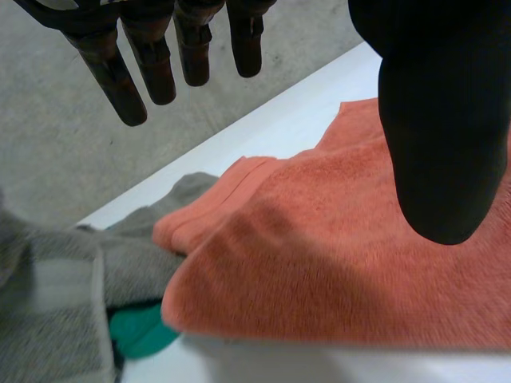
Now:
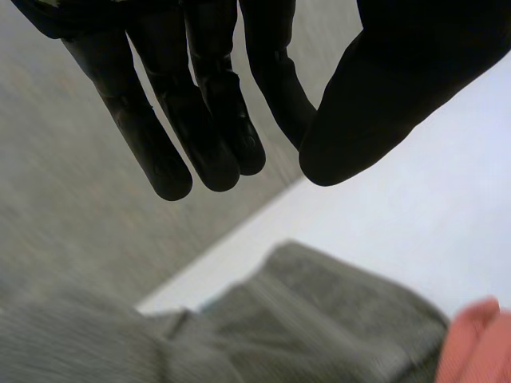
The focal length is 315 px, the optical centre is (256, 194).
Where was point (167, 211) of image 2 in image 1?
[88, 143]
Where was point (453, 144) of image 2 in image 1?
[353, 94]
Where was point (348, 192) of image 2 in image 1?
[260, 133]
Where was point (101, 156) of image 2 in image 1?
[14, 78]
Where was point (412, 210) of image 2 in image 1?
[301, 144]
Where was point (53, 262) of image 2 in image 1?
out of view
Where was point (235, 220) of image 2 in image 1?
[159, 159]
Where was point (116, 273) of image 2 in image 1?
[32, 201]
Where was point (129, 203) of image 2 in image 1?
[47, 130]
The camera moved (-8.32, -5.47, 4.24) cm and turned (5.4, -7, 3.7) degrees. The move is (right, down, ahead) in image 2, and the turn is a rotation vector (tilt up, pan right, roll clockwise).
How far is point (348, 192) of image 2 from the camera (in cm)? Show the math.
Match in image 1: (260, 133)
Lens distortion: small
With the camera's turn undone = (260, 133) rotated by (-5.4, 7, -3.7) degrees = (295, 162)
Disparity in x = 295 - 348 = -53 px
Pixels from centre = 295 - 256 = 39 px
Depth = (focal length * move right - pixels from centre * move ahead) / disparity = (315 * (-8.32) - 39 * 4.24) / (-53) = (-2620.8 - 165.36) / (-53) = -2786.16 / (-53) = 52.6 cm
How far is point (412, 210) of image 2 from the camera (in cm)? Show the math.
Match in image 1: (301, 144)
Lens distortion: small
With the camera's turn undone = (301, 144) rotated by (-5.4, 7, -3.7) degrees = (338, 169)
Disparity in x = 338 - 412 = -74 px
Pixels from centre = 338 - 256 = 82 px
Depth = (focal length * move right - pixels from centre * move ahead) / disparity = (315 * (-8.32) - 82 * 4.24) / (-74) = (-2620.8 - 347.68) / (-74) = -2968.48 / (-74) = 40.1 cm
